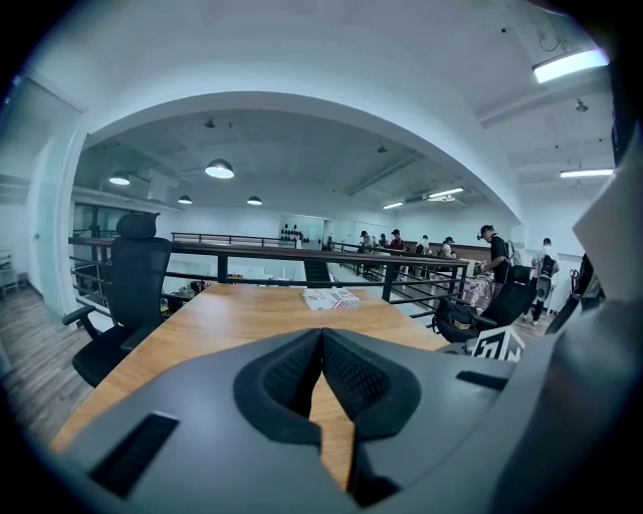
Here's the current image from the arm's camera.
The segment joining the surface at x=454, y=224 and the surface at x=455, y=282 has a length of 4.2 meters.
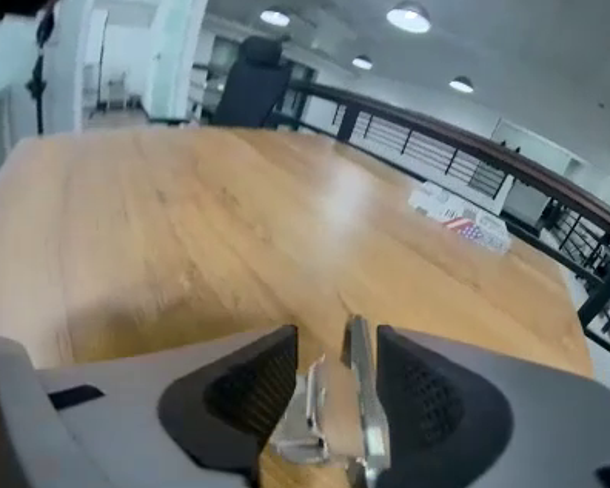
The segment joining the surface at x=370, y=317 and the surface at x=268, y=300 has a length of 0.1 meters.
